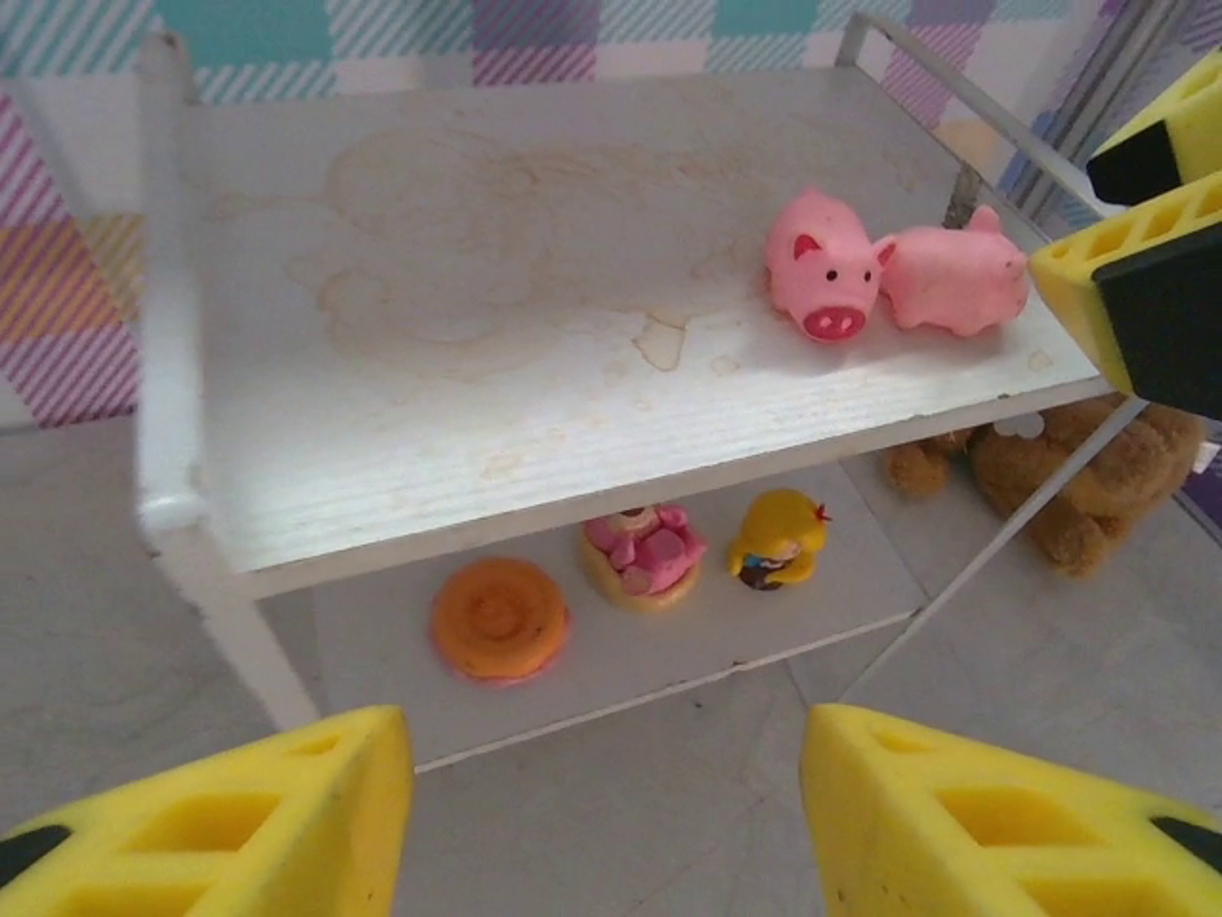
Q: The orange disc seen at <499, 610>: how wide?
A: 5.8 centimeters
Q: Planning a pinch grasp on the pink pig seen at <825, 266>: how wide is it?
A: 3.9 centimeters
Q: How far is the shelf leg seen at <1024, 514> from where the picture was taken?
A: 30.4 centimeters
